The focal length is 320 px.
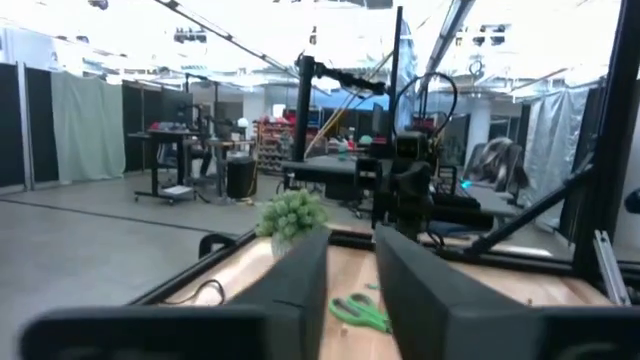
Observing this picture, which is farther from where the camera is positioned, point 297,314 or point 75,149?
point 75,149

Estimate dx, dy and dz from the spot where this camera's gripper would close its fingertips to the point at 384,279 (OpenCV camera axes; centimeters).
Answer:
(0.7, 0.8, -1.8)

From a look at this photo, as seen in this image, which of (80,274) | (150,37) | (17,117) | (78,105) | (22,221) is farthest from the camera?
(150,37)

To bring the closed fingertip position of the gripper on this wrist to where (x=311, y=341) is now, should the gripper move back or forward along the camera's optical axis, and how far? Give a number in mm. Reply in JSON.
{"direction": "back", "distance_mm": 43}

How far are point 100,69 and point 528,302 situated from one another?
6043mm

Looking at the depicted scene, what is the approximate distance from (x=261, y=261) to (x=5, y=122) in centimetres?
471.1

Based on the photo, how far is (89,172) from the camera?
4.597m

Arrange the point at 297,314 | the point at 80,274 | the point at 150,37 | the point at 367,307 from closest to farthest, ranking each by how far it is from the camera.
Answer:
the point at 297,314 < the point at 367,307 < the point at 80,274 < the point at 150,37

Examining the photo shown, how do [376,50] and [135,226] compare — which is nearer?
[135,226]

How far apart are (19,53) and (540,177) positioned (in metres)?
6.635

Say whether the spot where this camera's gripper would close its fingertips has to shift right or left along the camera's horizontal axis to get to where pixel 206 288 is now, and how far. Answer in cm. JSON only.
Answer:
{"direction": "left", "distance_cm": 20.4}

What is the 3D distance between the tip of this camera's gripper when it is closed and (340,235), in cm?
72.0

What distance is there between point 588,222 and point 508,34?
178.47 inches

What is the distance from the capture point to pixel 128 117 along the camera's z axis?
4.960 metres

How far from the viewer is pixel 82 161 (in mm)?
4505

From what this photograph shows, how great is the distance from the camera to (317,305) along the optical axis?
7.2 centimetres

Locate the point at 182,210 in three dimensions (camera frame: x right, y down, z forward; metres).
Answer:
(-1.599, 0.313, 3.674)

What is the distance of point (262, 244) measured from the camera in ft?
2.496

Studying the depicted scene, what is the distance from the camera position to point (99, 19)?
4.604 meters

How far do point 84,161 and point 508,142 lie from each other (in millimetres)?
5218

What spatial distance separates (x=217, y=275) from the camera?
0.595m

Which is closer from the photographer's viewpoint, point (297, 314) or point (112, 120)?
point (297, 314)

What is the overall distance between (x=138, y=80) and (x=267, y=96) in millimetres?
2059

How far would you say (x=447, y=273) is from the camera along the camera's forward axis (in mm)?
70

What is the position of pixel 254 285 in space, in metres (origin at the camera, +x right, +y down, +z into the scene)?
(-0.014, 0.021, 0.066)

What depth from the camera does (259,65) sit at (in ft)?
16.325

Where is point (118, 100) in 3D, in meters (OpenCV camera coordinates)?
(-3.060, -1.235, 4.799)
